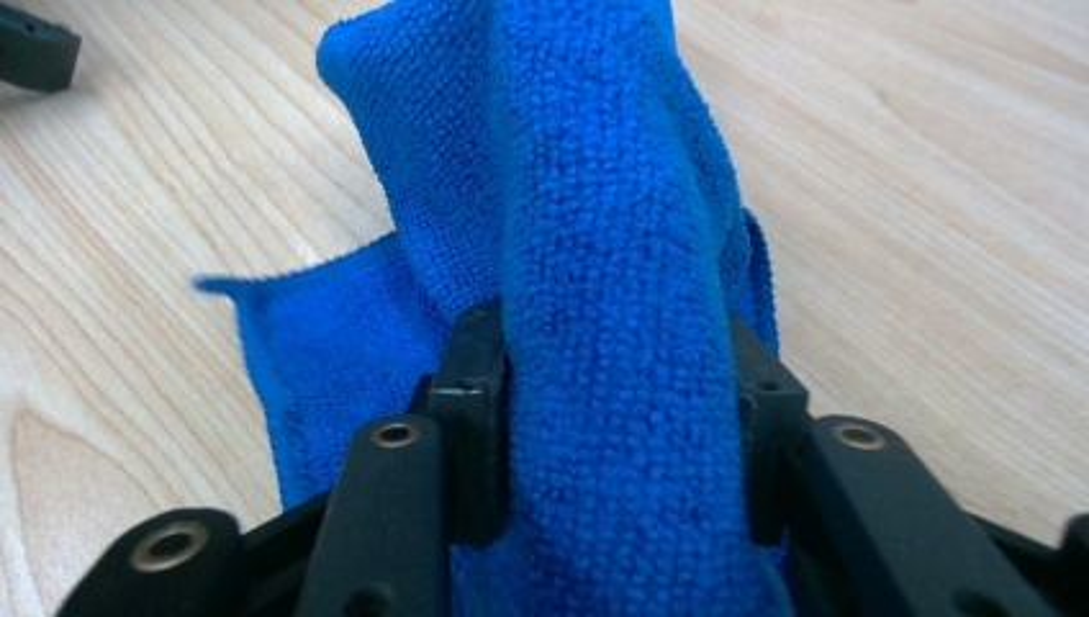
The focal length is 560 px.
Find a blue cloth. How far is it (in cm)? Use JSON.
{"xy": [550, 160], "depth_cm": 7.6}
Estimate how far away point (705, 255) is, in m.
0.075
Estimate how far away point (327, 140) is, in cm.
16.9
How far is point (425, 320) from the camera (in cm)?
12.4
